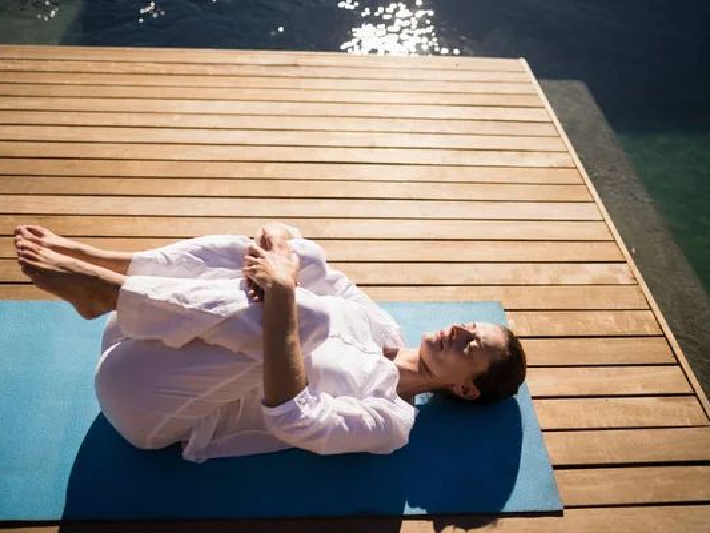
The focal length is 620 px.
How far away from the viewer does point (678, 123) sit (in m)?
5.42

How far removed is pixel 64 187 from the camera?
116 inches

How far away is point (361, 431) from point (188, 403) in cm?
48

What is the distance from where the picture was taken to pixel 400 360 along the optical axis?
2084mm

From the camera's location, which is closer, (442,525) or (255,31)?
(442,525)

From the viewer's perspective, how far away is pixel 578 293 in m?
2.74

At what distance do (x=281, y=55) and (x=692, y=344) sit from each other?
2972mm

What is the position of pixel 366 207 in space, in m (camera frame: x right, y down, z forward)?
(0.06, -0.29, 3.04)

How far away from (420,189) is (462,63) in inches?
60.1

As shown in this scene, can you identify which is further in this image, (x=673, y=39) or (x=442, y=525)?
(x=673, y=39)

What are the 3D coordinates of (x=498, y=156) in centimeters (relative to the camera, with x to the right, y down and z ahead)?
(80, -61, 348)

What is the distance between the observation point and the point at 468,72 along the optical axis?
417cm

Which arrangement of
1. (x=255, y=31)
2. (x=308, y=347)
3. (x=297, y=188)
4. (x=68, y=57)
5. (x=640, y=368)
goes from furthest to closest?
(x=255, y=31) > (x=68, y=57) > (x=297, y=188) > (x=640, y=368) > (x=308, y=347)

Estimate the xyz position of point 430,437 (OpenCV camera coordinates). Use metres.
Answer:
(0.25, 0.56, 2.04)

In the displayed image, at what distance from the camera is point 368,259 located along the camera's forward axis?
277 centimetres

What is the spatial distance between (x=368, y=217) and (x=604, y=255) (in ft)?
3.70

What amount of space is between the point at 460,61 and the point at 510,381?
2901 mm

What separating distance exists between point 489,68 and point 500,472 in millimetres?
3045

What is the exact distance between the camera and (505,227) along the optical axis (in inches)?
119

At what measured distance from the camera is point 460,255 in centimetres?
285

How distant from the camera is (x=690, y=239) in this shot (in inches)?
175

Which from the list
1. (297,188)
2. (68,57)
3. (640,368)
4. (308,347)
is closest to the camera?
(308,347)
